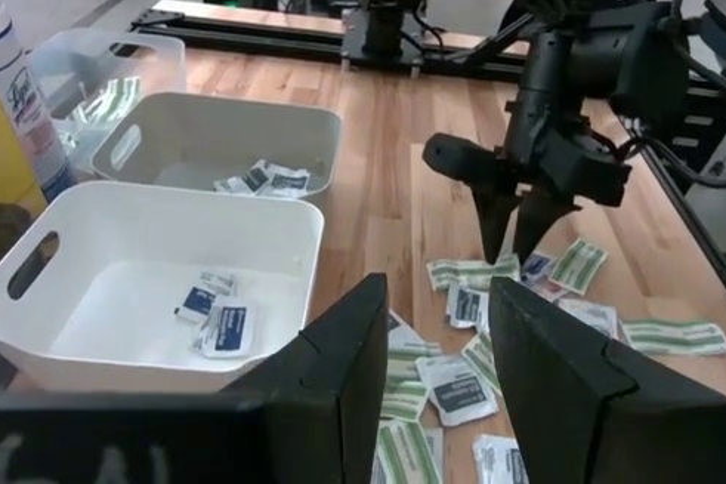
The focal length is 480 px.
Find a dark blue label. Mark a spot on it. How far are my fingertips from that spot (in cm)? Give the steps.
Where the fingertips would meet: pixel (446, 305), depth ≈ 11.0 cm
Dark blue label: pixel (232, 314), depth ≈ 36.8 cm
Ahead = object depth - fingertip depth = 36.8 - 11.0 = 25.8 cm
Right of the fingertips ≈ -14.0 cm
Down from the fingertips ≈ 5.2 cm
Straight-line distance = sqrt(ahead^2 + right^2 + down^2) = sqrt(25.8^2 + (-14.0)^2 + 5.2^2) = 29.8 cm
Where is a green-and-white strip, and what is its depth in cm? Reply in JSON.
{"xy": [657, 336], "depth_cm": 41.2}
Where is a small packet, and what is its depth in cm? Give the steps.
Pixel: (460, 392)
Edges: (444, 356), (472, 419)
Size in the image = sqrt((472 - 444)^2 + (419 - 356)^2) = 69 px
True size ≈ 5.0 cm
Distance = focal length * true size / size in the image = 480 * 5.0 / 69 = 34.8 cm
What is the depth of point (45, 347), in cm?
33.0
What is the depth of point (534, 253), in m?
0.470
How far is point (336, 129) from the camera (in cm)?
47.0
